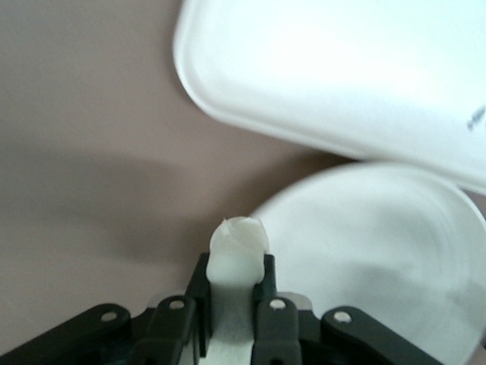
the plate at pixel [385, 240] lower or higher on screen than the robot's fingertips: higher
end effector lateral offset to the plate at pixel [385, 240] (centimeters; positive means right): 9.2
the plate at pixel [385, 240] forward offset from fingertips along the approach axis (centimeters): 8.3
